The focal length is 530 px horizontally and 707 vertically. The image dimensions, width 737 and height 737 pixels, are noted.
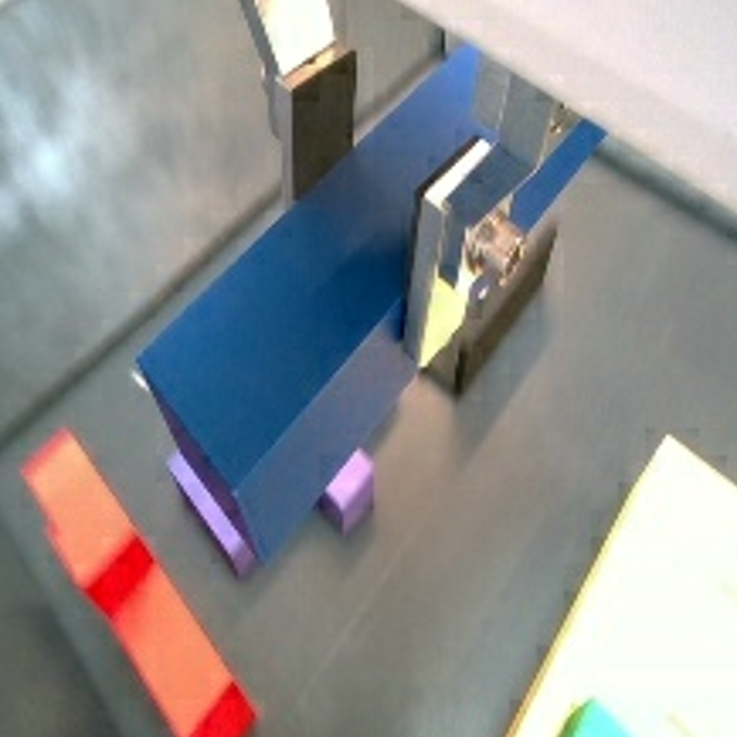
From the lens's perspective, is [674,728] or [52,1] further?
[52,1]

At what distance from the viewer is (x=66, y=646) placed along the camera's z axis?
12.38 inches

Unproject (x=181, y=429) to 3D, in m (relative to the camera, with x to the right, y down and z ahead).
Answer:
(-0.049, 0.012, 0.137)

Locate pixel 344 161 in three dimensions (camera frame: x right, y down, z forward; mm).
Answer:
(-8, -50, 170)

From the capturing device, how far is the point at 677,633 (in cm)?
27.5

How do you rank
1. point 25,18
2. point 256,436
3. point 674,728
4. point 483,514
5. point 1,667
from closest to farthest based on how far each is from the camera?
point 256,436
point 674,728
point 1,667
point 483,514
point 25,18

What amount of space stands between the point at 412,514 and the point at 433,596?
0.141ft

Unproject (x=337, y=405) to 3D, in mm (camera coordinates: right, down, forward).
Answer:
(-9, 8, 149)

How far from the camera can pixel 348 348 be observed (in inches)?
5.57

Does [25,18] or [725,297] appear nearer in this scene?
[25,18]

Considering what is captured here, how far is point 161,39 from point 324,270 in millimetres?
382

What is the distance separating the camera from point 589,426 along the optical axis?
1.292 ft

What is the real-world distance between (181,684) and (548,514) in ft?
0.794

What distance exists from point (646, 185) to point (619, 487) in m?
0.252

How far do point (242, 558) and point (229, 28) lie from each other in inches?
13.90

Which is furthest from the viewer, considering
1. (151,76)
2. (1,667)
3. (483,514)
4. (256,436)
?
(151,76)

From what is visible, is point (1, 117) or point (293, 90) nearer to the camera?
point (293, 90)

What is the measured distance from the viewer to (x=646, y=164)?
0.510 meters

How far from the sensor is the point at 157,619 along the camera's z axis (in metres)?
0.261

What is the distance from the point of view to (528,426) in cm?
39.3

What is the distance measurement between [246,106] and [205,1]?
0.073 m

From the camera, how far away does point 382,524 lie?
35.8 cm

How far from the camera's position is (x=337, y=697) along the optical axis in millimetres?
307
